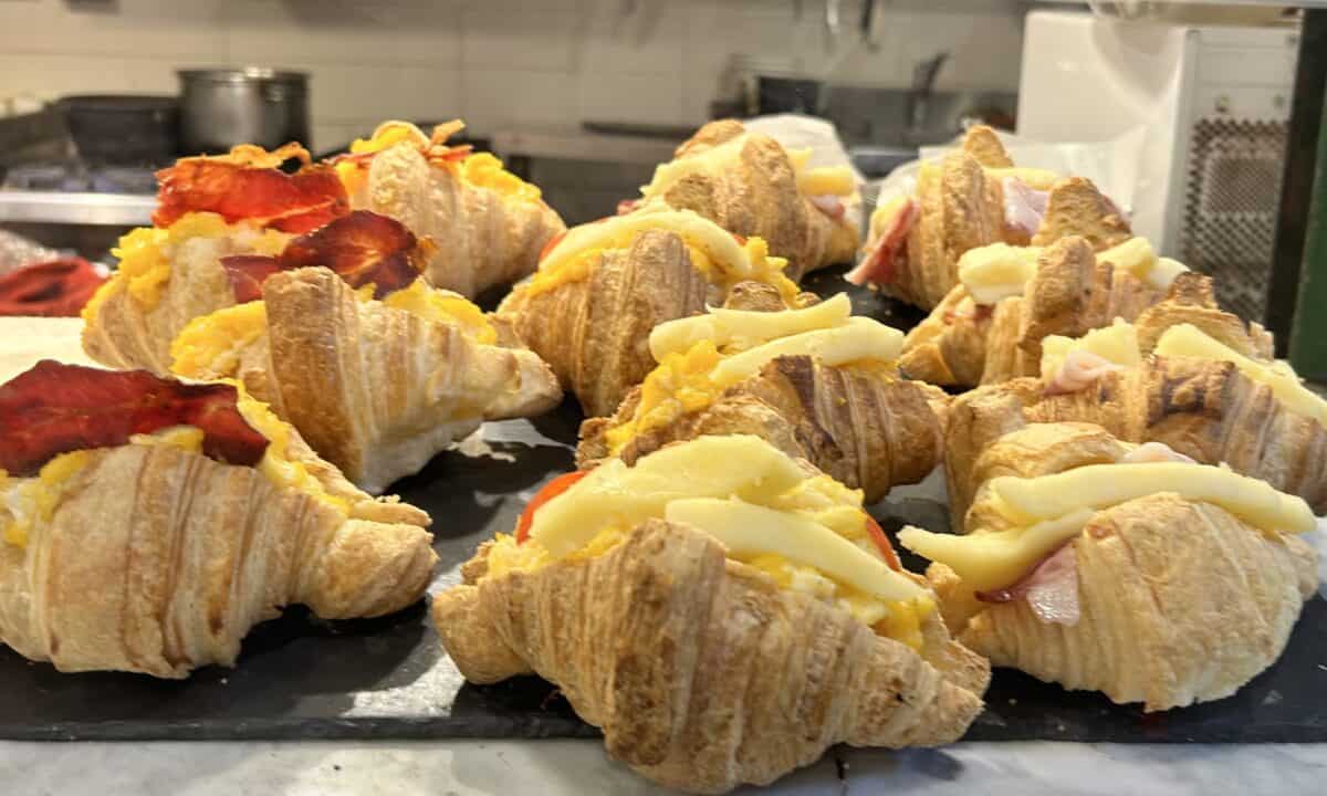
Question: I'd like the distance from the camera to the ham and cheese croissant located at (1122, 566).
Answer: 61.3 cm

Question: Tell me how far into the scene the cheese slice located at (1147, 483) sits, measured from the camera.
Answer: 63.0 cm

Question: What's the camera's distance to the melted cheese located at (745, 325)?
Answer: 71.8 cm

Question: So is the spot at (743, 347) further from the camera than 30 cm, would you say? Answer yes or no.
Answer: Yes

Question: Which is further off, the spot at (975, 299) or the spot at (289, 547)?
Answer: The spot at (975, 299)

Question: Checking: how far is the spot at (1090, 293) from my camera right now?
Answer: 81.0 cm

